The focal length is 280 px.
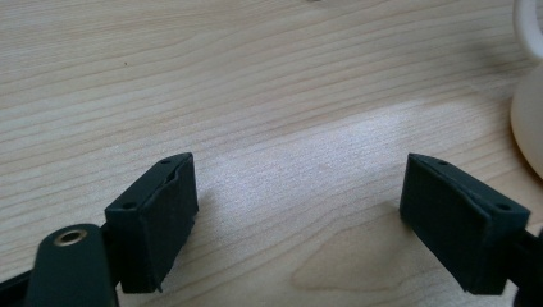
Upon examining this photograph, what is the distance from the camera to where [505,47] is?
14.6 centimetres

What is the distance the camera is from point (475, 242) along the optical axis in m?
0.062

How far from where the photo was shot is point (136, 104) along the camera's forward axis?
12.7 cm

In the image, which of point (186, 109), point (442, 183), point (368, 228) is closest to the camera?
point (442, 183)

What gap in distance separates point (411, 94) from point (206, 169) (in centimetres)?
10.0

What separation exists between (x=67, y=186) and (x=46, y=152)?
2.0 cm

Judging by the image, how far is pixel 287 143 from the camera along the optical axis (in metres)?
0.117

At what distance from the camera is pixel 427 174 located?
0.077m

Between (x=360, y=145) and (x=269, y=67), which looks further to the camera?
(x=269, y=67)

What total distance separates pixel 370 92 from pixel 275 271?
0.090 m

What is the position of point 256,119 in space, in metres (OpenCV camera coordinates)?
(-0.007, -0.015, 0.123)

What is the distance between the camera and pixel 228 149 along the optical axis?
0.380ft

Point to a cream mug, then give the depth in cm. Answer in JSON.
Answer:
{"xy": [528, 120], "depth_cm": 10.7}

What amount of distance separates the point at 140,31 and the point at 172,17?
0.77 inches

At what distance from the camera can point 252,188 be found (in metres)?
0.108

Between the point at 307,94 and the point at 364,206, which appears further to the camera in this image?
the point at 307,94

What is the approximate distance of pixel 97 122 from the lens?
0.122 meters

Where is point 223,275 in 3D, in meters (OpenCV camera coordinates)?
(-0.016, 0.041, 0.092)
